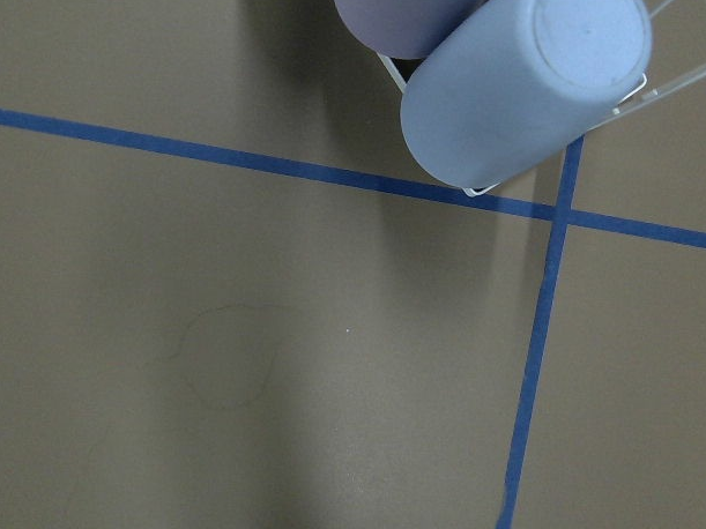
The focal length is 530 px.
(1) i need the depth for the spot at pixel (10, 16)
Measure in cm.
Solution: 33 cm
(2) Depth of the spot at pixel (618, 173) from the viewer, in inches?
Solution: 14 in
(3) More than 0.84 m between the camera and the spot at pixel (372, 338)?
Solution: no
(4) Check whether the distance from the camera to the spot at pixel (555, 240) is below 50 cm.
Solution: yes
